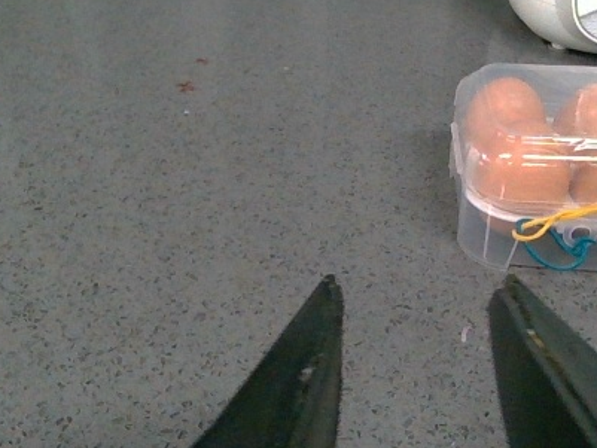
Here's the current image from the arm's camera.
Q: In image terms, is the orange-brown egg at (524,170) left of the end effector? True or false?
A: false
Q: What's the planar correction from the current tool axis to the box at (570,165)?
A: right 0.081 meters, down 0.054 meters
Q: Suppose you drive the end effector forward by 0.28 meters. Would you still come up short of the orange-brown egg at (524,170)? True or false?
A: false
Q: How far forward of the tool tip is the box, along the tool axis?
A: about 0.141 meters
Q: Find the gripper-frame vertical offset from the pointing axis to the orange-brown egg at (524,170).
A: down 0.054 meters
